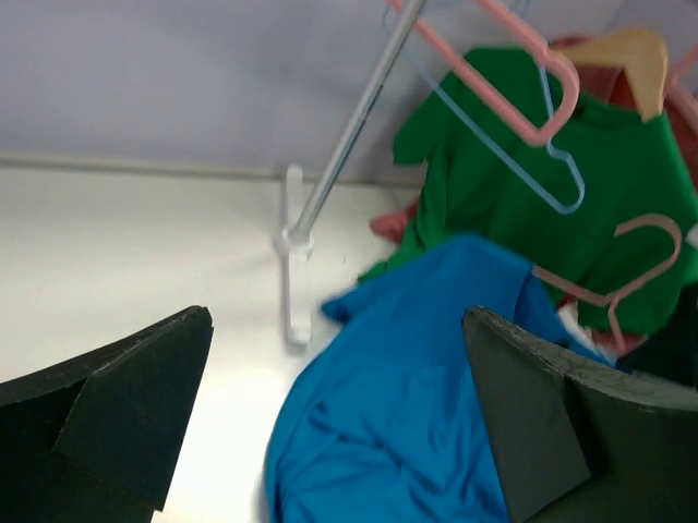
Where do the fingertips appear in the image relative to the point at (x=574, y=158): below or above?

Below.

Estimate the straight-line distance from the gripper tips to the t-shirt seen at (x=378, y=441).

0.394 m.

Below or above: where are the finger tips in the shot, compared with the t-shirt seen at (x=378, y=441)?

Above.

